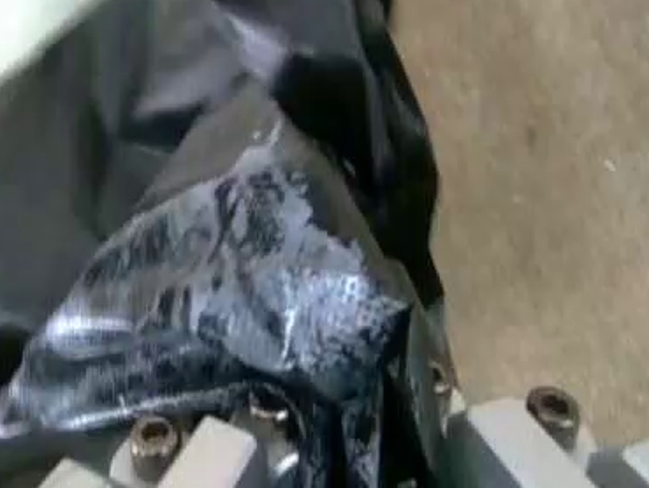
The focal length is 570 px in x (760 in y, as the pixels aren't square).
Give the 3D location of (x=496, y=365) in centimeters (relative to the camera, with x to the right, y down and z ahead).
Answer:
(12.2, 6.6, 43.7)

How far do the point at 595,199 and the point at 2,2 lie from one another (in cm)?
39.6

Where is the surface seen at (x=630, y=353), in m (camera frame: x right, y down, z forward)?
(0.198, 0.054, 0.408)

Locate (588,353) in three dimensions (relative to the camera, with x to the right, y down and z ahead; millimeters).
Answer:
(176, 55, 416)

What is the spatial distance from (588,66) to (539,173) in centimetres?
6.3

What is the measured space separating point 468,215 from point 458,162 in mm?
32

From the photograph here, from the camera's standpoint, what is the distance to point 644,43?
0.413m

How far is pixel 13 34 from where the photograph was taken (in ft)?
1.051

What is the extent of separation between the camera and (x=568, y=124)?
16.82 inches

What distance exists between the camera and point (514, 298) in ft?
1.426

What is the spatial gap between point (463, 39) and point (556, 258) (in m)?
0.141

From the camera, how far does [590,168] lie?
42.1 centimetres

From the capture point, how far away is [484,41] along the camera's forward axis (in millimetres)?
452

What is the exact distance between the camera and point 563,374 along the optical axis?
1.383 feet

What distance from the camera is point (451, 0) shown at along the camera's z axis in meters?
0.465

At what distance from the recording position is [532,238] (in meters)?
0.433
